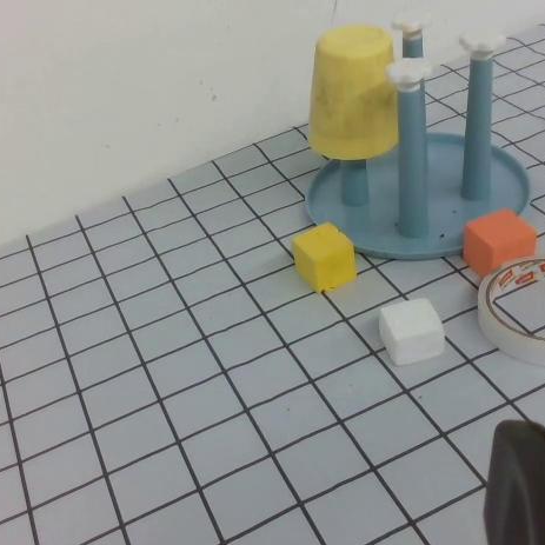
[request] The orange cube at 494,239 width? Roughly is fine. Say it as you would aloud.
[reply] five centimetres
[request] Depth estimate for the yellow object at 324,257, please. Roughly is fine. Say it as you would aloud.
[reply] fifty-three centimetres
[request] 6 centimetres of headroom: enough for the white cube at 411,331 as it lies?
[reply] yes
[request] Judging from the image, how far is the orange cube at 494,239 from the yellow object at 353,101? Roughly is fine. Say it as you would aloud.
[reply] fifteen centimetres
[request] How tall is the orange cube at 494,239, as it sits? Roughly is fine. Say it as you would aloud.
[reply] four centimetres
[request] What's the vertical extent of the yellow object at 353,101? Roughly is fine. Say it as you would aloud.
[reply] fifteen centimetres
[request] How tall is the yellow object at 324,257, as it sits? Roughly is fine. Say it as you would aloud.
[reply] four centimetres
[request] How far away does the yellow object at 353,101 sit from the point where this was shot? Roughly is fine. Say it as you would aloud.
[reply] fifty-four centimetres
